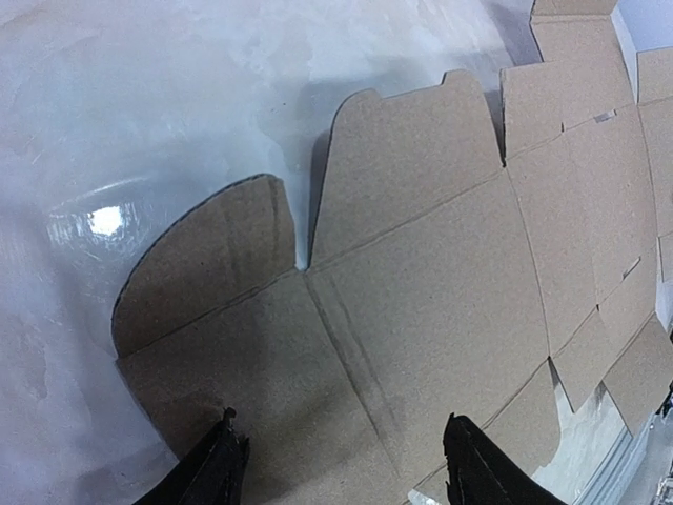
- Up or down, and how much, to bring the fingers in line with the cardboard at pixel column 464, row 270 in the wrist camera picture?
- Shift 2.2 cm up to line up.
- What lateral correction lines the TCP up with the cardboard at pixel column 464, row 270?
- Best guess: 4.7 cm to the right.
- How much more must the gripper move forward for its fingers to be level with the cardboard at pixel column 464, row 270?
- 5.5 cm in the pointing direction.
